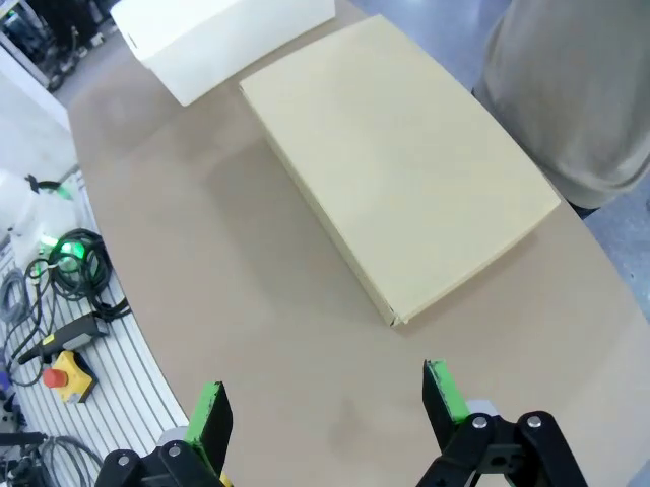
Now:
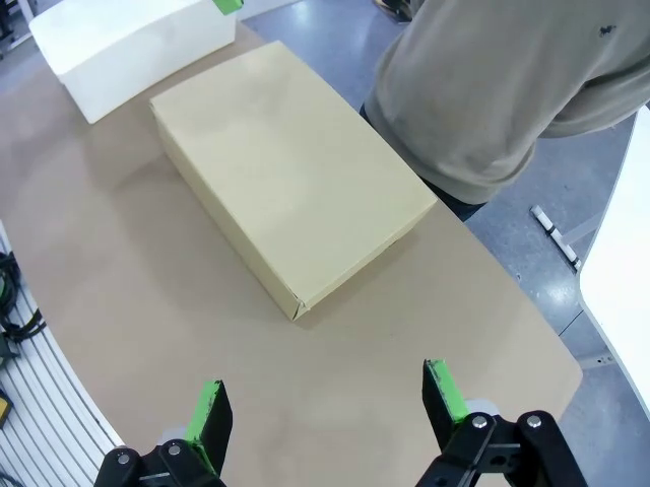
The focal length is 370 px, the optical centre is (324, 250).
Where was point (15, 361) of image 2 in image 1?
[104, 339]
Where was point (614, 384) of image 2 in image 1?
out of view
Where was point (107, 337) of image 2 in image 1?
[193, 327]
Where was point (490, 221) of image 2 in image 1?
[608, 214]
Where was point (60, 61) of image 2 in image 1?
[146, 45]
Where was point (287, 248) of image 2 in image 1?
[388, 252]
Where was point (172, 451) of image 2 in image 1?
on the gripper
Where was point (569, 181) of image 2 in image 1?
out of view
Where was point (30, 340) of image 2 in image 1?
[121, 320]
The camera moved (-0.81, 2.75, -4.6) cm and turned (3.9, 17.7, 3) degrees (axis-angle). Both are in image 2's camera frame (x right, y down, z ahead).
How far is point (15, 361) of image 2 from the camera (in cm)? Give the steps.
Match in image 1: (104, 339)
Lens distortion: too large to triangulate
Depth: about 49.8 cm
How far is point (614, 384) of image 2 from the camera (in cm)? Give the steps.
Match in image 1: out of view, so can't triangulate
Depth: about 143.9 cm
